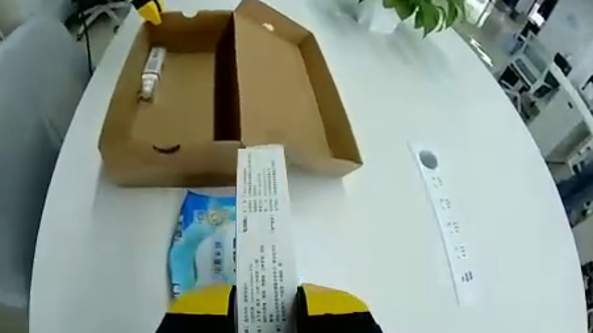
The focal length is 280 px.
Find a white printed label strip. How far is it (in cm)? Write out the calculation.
Position in the image: (267, 249)
Edges: (237, 255), (295, 254)
Apparent span = √((295 − 237)² + (255 − 254)²) = 58 px
Actual span ≈ 2.6 cm
Distance from the camera = focal length × actual span / apparent span = 280 × 2.6 / 58 = 12.6 cm
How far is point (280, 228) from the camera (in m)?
0.126
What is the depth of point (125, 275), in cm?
26.1
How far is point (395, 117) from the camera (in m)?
0.470
